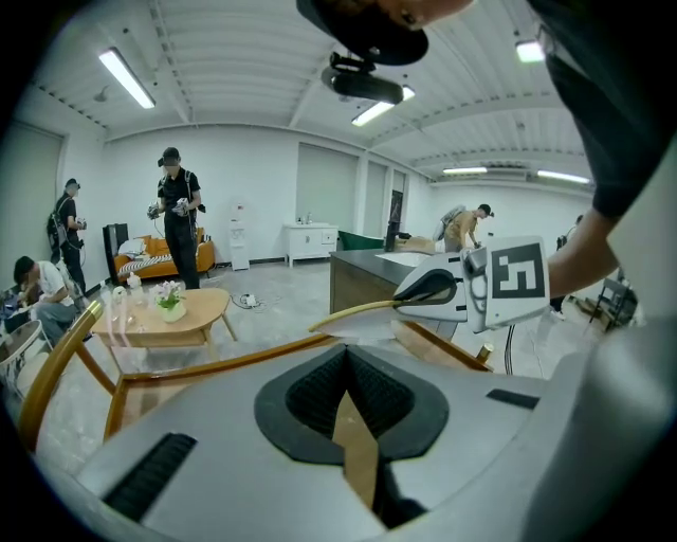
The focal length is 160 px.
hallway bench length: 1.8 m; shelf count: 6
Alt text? Fisheye view from a gripper in a white room where several people, some wearing caps and backpacks, stand or sit among the furniture.
What's the depth to the white cabinet at (x=310, y=242)? I need it in m. Just the number. 2.92
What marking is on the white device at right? A black-and-white square marker
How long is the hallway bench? The hallway bench is 1.8 m long.
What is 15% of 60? 9
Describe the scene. A wide fisheye view shows a bright white room with strip lights on the ceiling and several people spread around it. There is an orange sofa, a wooden table with flowers, a white cabinet and a dark-topped counter. A grey gripper fills the foreground, and a hand-held device with a black-and-white marker is on the right.
